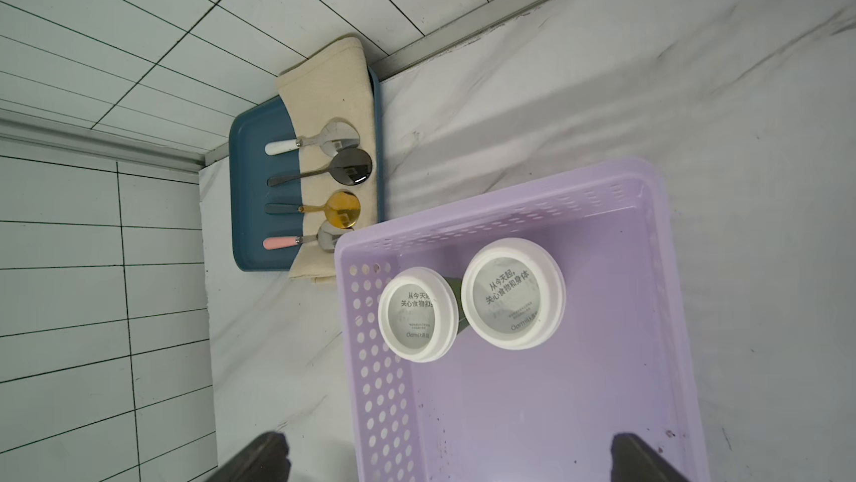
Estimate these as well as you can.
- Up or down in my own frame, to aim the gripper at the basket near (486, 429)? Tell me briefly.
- It's down.
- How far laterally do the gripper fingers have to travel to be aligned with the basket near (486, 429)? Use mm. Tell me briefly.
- Probably 34 mm right.
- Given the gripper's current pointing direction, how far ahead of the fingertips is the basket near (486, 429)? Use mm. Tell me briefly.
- Close to 156 mm.
